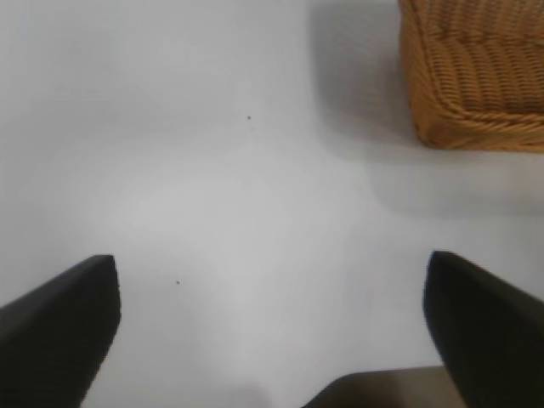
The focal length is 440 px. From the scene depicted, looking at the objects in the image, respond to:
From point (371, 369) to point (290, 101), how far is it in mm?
252

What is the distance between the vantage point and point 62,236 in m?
0.357

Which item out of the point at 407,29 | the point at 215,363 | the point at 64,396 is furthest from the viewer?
the point at 407,29

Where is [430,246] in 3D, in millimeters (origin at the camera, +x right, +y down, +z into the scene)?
(133, 47, 383)

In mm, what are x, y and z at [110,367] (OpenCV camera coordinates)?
(-121, 127, 321)

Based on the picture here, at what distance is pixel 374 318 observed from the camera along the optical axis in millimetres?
353

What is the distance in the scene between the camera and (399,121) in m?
0.435

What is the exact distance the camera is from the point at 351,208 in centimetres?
39.1

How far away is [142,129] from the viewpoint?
405mm

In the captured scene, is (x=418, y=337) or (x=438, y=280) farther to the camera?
(x=418, y=337)

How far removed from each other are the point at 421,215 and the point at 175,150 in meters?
0.229

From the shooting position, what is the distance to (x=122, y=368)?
32.1 centimetres

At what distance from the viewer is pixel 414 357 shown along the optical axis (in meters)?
0.344

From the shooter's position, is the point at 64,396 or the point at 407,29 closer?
the point at 64,396

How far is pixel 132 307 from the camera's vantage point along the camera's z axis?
33.9 centimetres

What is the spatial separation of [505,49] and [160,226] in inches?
15.56

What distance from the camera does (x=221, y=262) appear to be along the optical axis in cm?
36.0

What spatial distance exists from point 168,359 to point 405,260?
0.206 m

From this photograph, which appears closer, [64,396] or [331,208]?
[64,396]

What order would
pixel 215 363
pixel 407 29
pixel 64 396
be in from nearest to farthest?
pixel 64 396 < pixel 215 363 < pixel 407 29

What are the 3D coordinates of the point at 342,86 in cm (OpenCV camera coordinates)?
(6.7, -10.8, 44.8)

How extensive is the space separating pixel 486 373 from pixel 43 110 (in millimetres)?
419

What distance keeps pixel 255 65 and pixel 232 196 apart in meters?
0.149
